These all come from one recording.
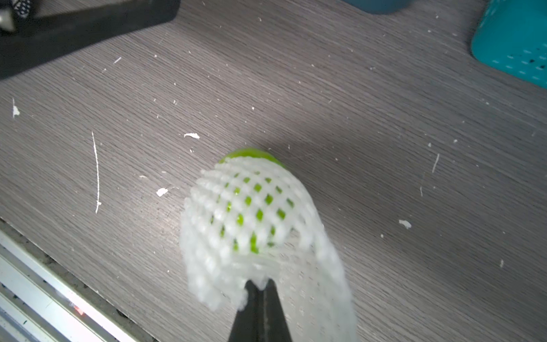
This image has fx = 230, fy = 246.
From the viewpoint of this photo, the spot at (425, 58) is 205 millimetres away.
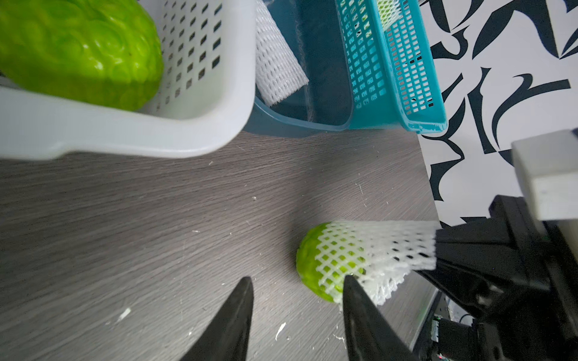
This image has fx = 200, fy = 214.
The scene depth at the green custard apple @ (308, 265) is 194 millimetres.
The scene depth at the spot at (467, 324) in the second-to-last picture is 200 millimetres.
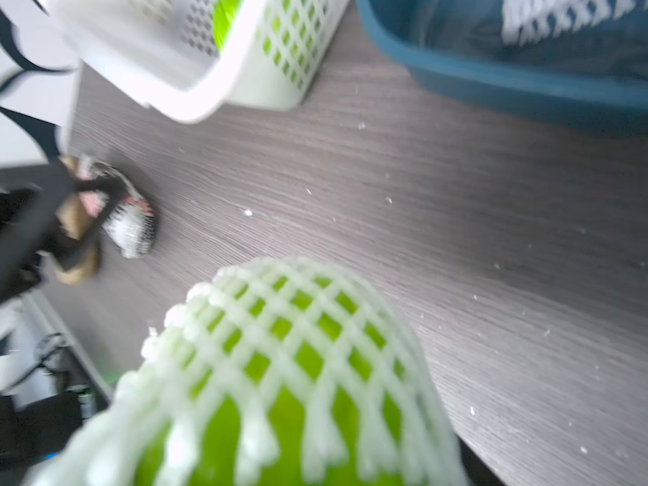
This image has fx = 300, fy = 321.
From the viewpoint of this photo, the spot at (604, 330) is 156 millimetres away.
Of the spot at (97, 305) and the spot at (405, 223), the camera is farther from the spot at (97, 305).
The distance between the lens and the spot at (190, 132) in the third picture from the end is 220 millimetres.
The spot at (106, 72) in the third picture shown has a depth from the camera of 184 millimetres.
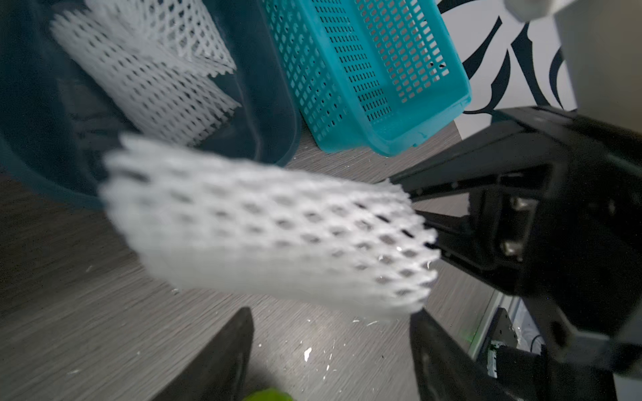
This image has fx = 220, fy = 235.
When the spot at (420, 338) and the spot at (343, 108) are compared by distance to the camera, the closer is the spot at (420, 338).
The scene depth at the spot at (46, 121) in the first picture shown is 232 millimetres.
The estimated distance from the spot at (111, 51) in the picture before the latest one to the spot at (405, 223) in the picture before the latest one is 226 millimetres.
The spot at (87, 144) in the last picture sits 157 millimetres from the camera.
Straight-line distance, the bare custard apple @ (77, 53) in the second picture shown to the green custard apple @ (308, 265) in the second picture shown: 201 millimetres.
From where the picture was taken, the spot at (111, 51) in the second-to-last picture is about 189 millimetres away.
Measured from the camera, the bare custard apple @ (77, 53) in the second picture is 89 millimetres away.
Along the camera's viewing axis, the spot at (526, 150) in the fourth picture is 78 millimetres out.
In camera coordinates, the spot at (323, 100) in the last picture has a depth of 216 millimetres.
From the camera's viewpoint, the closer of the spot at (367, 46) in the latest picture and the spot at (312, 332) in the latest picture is the spot at (312, 332) in the latest picture.
